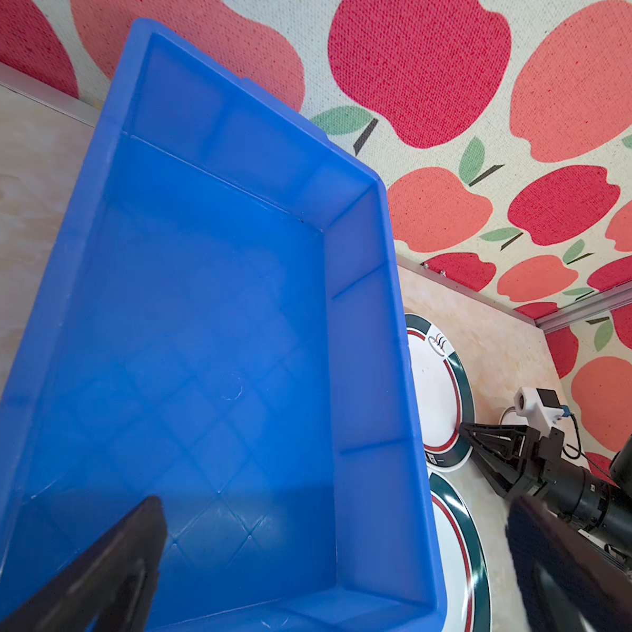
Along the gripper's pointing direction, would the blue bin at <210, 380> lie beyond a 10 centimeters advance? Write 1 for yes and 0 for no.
1
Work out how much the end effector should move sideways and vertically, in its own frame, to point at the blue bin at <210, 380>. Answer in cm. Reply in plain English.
Shift 9.4 centimeters left and 7.8 centimeters down.
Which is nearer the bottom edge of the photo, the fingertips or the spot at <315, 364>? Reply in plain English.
The fingertips are nearer the bottom of the photo than the spot at <315, 364>.
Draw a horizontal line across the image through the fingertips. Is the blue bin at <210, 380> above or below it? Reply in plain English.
The blue bin at <210, 380> appears above the fingertips in the image.
